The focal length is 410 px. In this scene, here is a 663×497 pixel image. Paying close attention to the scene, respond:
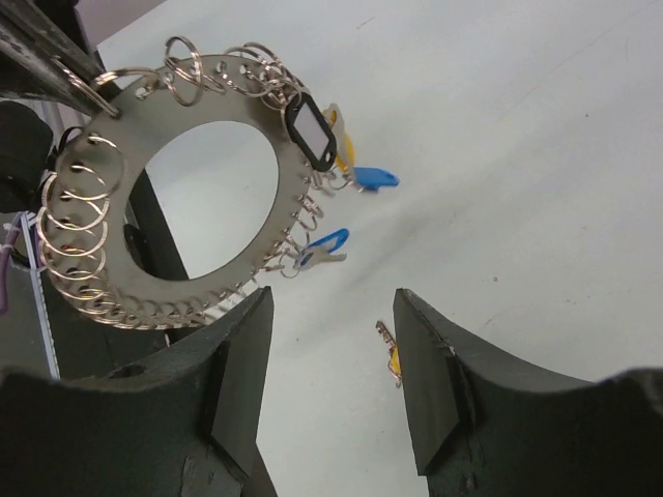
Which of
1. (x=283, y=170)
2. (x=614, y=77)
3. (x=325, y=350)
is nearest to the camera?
(x=283, y=170)

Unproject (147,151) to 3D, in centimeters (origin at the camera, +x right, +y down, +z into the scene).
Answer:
(-7.1, -3.7, 15.1)

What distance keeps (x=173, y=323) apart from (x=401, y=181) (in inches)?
10.48

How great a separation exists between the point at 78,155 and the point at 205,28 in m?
0.484

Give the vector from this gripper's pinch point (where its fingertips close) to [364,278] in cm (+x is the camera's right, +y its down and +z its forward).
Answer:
(2.7, 0.8, 22.4)

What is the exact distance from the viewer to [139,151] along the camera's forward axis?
0.149 metres

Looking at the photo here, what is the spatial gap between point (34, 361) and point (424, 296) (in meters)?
0.407

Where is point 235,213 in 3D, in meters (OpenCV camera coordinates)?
(-0.106, -0.040, 0.428)

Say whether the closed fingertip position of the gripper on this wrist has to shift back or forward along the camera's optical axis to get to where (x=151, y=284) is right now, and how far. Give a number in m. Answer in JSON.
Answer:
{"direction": "forward", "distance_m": 0.033}

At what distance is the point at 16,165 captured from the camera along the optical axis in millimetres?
353

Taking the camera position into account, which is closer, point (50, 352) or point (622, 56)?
point (622, 56)

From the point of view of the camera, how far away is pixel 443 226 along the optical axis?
14.66 inches

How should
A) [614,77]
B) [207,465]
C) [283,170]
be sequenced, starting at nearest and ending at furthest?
[207,465]
[283,170]
[614,77]

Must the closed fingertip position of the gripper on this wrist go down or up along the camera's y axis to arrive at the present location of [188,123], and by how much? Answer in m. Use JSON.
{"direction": "up", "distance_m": 0.066}

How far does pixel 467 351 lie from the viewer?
0.088 meters

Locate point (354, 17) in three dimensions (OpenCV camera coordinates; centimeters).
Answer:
(2.2, -28.2, 48.3)

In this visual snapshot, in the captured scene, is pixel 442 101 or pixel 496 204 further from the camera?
pixel 442 101

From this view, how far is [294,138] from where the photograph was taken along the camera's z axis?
7.19 inches

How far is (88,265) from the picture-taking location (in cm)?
15.6

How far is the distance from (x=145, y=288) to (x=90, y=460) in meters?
0.147

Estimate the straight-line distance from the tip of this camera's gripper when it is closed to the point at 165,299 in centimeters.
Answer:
8.9

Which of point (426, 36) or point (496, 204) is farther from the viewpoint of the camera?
point (426, 36)

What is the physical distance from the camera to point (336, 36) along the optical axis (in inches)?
18.90

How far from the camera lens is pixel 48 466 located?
0.039 m

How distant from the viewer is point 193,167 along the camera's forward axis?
46.3 centimetres

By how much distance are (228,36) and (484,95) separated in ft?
1.095

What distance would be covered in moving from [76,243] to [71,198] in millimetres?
18
